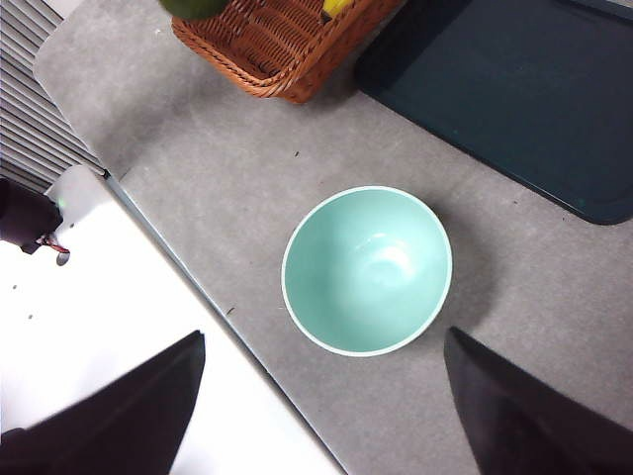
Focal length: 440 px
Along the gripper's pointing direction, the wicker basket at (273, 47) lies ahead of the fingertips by 41 centimetres.
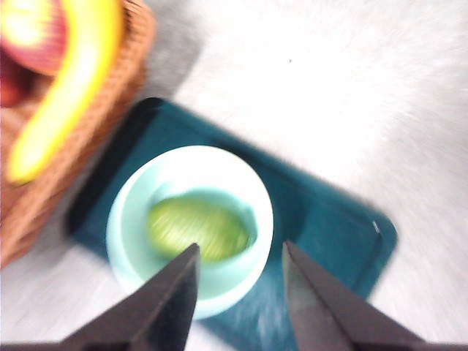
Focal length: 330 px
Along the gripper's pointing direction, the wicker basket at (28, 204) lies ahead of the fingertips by 13 centimetres.
